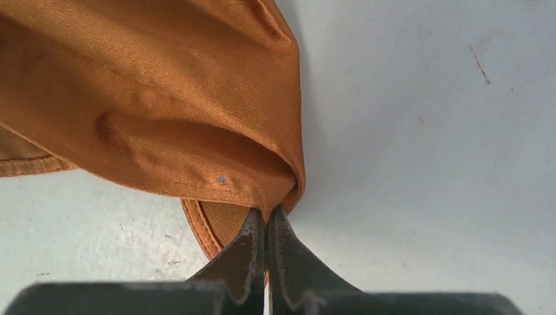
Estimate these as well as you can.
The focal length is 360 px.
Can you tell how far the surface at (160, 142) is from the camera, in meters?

Roughly 0.143 meters from the viewpoint.

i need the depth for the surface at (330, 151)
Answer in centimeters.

Roughly 14.5 centimeters from the viewpoint.

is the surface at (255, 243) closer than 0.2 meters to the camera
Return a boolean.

True

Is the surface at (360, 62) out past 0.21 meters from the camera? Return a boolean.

False

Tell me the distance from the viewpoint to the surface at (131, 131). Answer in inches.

About 5.7 inches from the camera.

